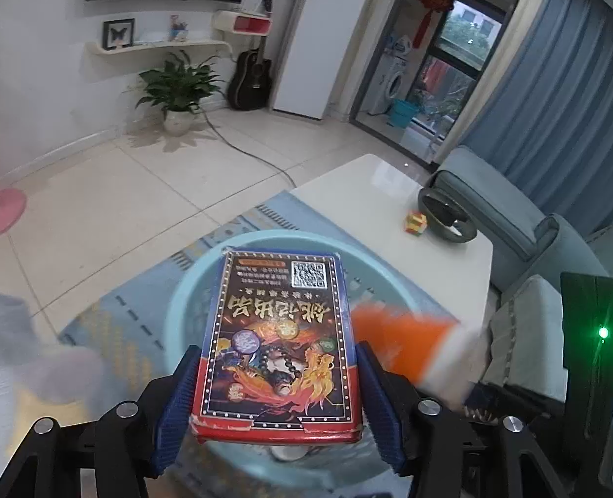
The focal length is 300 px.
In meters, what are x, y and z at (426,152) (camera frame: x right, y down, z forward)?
(1.298, -1.047, 2.983)

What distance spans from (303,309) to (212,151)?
1735 millimetres

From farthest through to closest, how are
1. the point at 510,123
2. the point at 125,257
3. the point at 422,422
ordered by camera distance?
the point at 510,123 → the point at 125,257 → the point at 422,422

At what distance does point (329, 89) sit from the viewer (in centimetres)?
229.9

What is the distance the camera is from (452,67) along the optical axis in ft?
10.171

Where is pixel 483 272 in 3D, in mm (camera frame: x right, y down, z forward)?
(628, 71, 940)

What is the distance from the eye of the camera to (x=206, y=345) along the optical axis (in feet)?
0.352

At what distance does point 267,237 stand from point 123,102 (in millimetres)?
1710

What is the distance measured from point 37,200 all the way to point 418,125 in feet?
13.043

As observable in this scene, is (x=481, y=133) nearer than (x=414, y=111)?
Yes

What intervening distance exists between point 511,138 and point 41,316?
3.068 metres

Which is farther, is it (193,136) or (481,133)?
(481,133)

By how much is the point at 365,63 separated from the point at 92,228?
2511mm

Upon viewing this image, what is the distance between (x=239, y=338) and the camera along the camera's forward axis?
0.112m

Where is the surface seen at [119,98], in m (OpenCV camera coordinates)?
(-1.046, -0.906, 1.349)

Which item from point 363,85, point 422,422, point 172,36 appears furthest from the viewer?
point 363,85

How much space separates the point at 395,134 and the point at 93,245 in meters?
3.059

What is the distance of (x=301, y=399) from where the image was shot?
0.324 ft

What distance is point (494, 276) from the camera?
1524 millimetres

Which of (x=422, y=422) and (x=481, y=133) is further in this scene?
(x=481, y=133)

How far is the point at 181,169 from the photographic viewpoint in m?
1.449

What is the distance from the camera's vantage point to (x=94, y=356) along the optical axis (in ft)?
0.461

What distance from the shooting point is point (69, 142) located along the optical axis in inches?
48.28
